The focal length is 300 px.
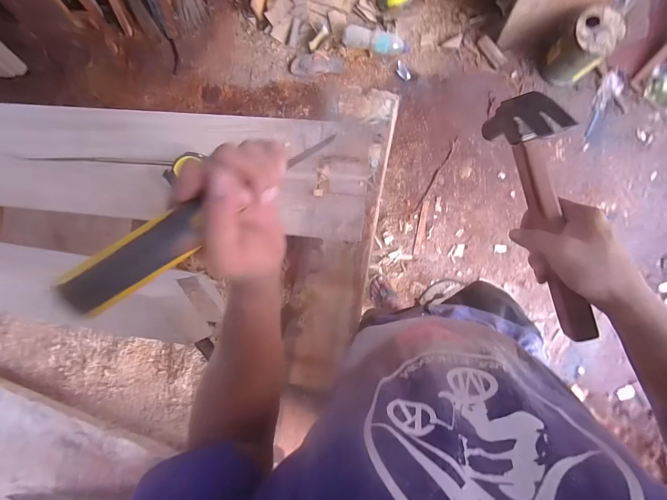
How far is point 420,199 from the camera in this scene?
1.285m

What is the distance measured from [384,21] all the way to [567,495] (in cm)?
162.2

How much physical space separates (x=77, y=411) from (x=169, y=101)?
4.574 feet

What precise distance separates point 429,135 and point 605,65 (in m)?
0.724

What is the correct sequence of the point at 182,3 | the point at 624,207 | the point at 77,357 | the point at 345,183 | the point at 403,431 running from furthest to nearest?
the point at 182,3 > the point at 624,207 > the point at 77,357 > the point at 345,183 > the point at 403,431

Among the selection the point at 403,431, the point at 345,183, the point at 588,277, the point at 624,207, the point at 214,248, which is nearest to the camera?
the point at 214,248

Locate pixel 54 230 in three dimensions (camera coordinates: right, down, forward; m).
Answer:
(-1.311, -0.093, 1.392)

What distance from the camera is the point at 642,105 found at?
47.27 inches

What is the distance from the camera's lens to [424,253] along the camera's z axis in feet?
4.223

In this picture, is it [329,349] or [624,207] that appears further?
[624,207]

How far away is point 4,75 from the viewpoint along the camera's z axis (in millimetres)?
1506

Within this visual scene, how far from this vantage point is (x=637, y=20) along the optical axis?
3.691 feet

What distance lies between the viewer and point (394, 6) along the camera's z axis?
1.293m

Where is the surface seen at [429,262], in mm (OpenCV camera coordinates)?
(416, 53, 1285)

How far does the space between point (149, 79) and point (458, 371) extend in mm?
1867

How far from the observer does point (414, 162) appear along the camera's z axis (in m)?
1.288

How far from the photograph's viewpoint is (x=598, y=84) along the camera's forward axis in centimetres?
120.8

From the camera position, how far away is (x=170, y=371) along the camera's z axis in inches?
22.38

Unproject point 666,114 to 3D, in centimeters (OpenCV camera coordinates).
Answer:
(133.7, -54.4, 119.0)

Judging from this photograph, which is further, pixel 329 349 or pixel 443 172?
pixel 443 172

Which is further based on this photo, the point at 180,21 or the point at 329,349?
the point at 180,21

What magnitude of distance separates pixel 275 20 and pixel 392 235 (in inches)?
43.80

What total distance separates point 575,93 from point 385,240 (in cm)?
100.3
